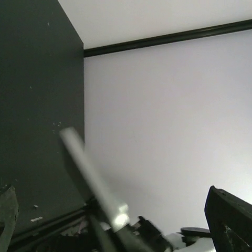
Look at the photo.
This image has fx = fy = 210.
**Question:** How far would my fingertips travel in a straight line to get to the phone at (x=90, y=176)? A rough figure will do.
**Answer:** Distance is 1 in.

